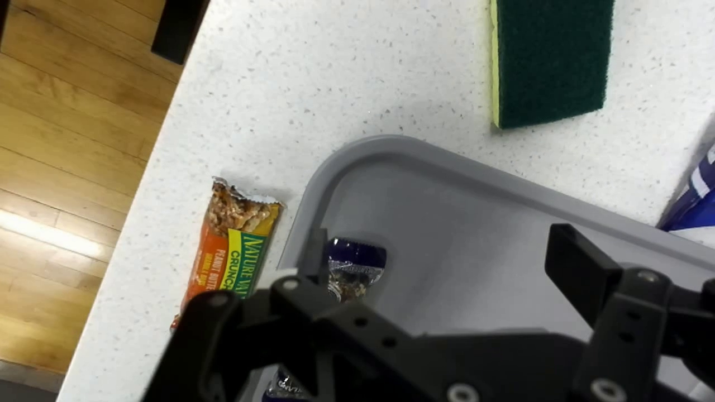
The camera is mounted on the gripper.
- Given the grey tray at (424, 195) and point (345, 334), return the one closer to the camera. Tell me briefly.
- Point (345, 334), I think.
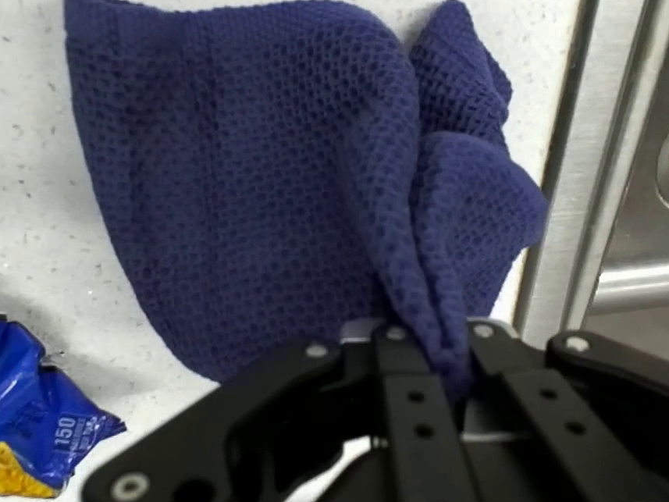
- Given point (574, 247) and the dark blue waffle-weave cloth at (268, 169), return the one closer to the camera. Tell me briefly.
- The dark blue waffle-weave cloth at (268, 169), I think.
